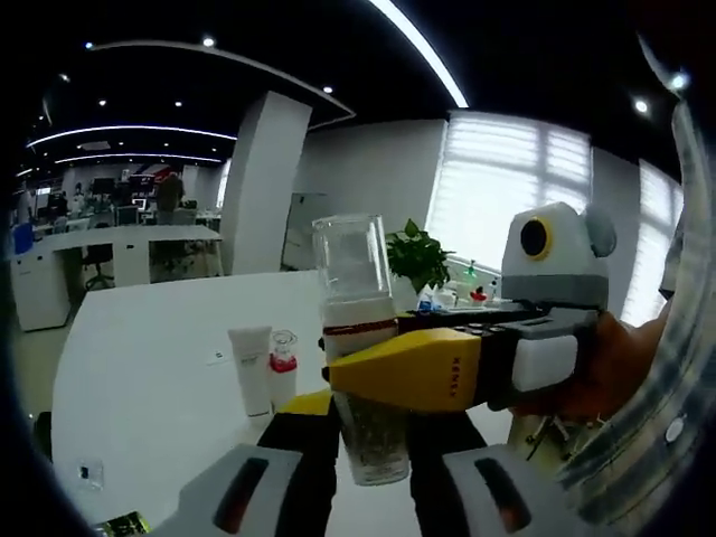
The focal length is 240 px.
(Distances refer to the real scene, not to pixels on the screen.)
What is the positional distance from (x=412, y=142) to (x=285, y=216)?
5.837ft

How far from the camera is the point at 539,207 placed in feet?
0.368

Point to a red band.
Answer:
(283, 364)

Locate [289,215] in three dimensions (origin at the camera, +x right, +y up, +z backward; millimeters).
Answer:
(-1244, 1060, -3443)

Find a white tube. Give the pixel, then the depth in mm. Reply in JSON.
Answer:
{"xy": [251, 370], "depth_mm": 276}

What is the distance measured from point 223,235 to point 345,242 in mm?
3005

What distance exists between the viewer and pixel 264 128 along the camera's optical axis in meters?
2.010

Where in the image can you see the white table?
[145,370]

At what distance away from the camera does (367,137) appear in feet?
8.980

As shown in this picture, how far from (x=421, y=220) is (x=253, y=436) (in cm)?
249.9

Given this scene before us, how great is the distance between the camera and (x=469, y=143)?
2.071 m

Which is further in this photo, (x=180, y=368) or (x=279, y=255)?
(x=279, y=255)

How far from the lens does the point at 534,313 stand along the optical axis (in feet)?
0.337

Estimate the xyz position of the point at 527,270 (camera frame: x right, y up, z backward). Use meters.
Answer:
(0.097, 0.008, -0.121)

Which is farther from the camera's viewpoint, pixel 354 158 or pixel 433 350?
pixel 354 158

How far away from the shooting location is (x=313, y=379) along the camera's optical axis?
0.469 m

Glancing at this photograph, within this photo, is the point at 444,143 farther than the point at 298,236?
No

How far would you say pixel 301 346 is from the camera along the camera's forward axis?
0.586 meters

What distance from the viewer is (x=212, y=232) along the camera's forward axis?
2153 millimetres

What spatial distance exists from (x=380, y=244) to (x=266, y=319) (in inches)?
26.91
